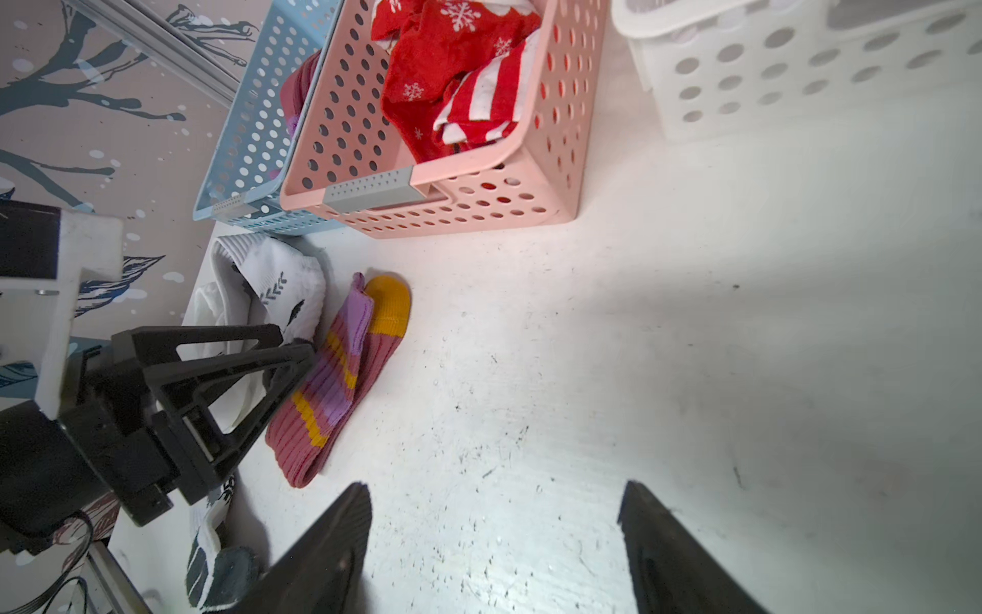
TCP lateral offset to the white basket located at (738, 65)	9.6 cm to the right
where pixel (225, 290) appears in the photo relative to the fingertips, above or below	above
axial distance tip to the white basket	10.0 cm
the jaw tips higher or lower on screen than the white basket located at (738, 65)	lower
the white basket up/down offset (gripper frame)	10.6 cm up
